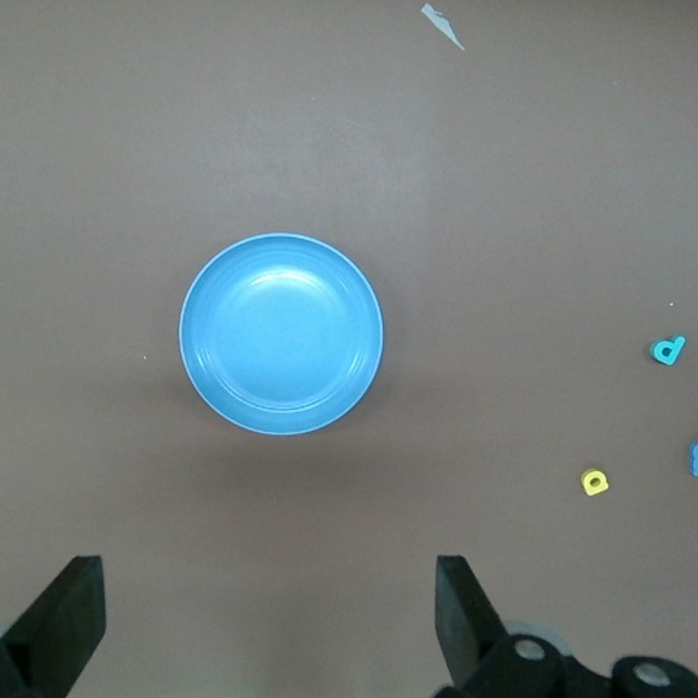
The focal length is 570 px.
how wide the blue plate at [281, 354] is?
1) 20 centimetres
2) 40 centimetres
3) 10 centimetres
1)
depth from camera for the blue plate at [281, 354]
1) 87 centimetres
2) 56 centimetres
2)
